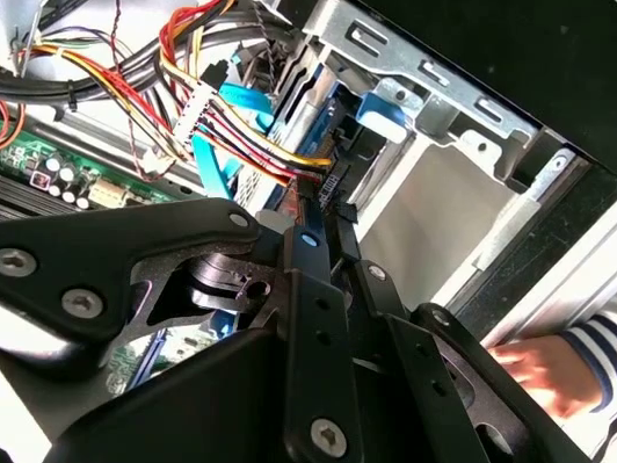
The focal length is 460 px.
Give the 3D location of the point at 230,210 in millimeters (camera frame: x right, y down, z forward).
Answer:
(-19, -5, 112)

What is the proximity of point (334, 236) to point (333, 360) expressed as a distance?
68 mm

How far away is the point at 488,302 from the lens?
0.589 feet

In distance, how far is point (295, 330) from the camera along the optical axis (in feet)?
0.269

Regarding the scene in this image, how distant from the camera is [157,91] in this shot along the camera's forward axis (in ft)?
0.831

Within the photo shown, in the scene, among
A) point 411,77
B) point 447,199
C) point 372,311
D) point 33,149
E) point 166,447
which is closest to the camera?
point 166,447

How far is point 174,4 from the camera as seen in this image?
0.875ft

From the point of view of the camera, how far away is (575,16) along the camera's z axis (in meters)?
0.132

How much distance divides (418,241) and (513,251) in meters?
0.082

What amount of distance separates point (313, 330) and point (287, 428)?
0.024 m

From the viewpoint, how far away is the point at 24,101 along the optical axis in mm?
222

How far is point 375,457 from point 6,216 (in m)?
0.318

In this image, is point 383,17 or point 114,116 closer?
point 383,17

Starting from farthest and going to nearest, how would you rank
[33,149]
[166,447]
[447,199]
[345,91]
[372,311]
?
[33,149]
[447,199]
[345,91]
[372,311]
[166,447]

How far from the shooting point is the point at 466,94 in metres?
0.144

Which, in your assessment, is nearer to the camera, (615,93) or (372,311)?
(372,311)

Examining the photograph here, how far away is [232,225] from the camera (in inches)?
4.27

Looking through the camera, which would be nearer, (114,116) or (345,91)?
(345,91)

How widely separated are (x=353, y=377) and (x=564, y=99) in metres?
0.117

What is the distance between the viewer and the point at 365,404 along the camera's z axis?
83mm

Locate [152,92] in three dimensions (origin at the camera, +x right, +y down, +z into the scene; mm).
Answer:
(-86, -77, 253)

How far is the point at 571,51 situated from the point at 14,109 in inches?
11.82

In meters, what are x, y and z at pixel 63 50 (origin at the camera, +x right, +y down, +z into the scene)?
(-0.124, -0.091, 0.228)
